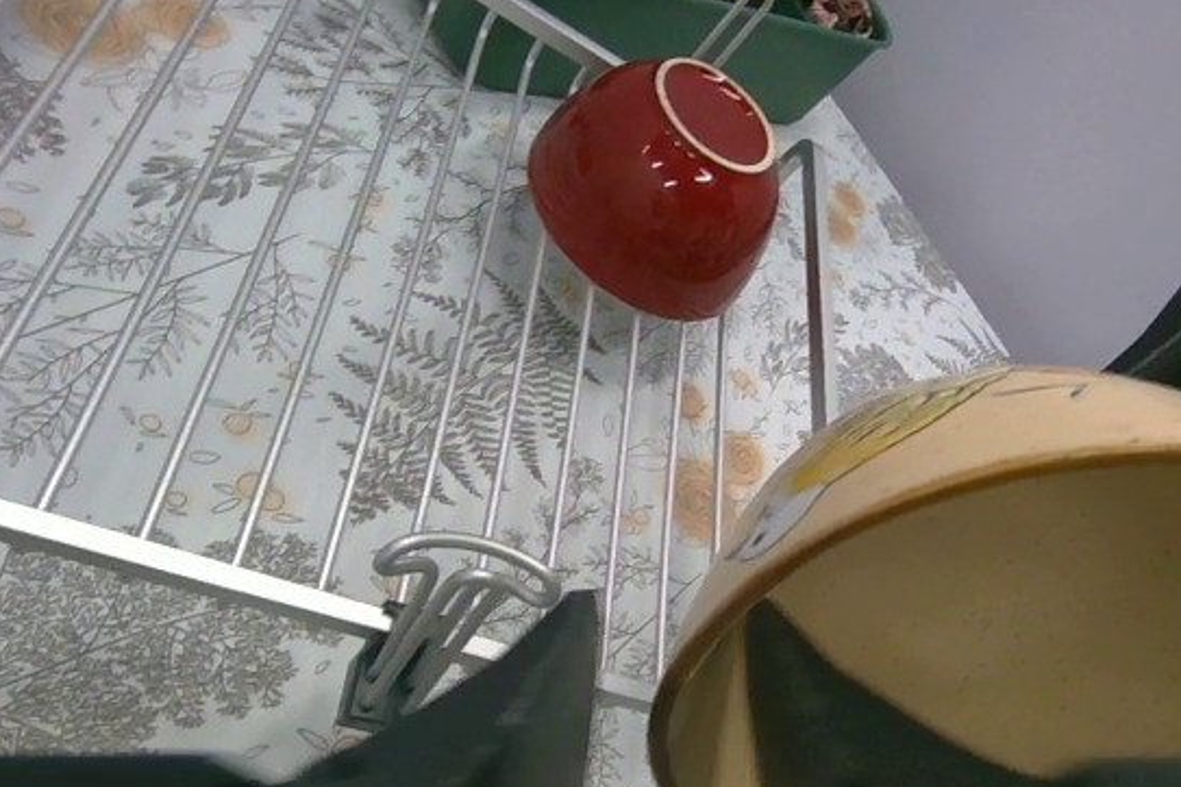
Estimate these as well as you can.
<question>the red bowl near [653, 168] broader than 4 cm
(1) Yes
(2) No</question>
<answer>(1)</answer>
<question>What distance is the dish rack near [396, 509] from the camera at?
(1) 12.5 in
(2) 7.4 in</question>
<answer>(1)</answer>
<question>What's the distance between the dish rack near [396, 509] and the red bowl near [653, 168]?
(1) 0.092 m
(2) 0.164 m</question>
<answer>(2)</answer>
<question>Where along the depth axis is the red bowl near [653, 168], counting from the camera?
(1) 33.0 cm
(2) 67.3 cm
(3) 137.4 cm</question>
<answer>(1)</answer>
